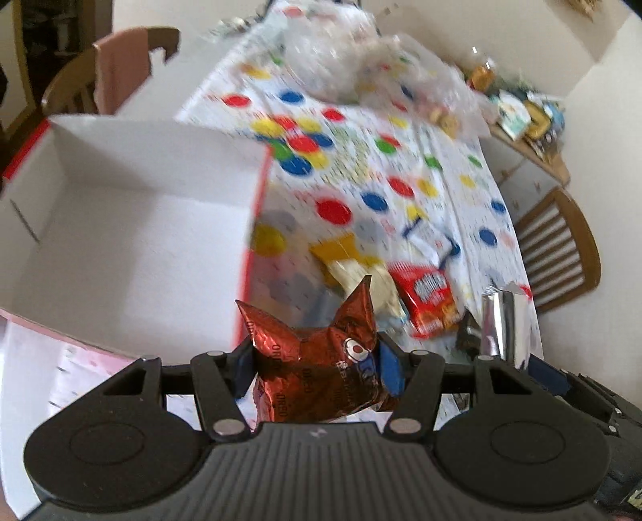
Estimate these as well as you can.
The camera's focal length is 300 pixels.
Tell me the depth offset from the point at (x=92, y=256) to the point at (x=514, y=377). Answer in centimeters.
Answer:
Approximately -19.1cm.
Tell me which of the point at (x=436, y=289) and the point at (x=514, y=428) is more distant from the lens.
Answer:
It's the point at (x=436, y=289).
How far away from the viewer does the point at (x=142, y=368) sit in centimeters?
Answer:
Around 8.1cm.
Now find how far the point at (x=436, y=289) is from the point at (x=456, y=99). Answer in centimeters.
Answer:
I'd say 49.3cm.
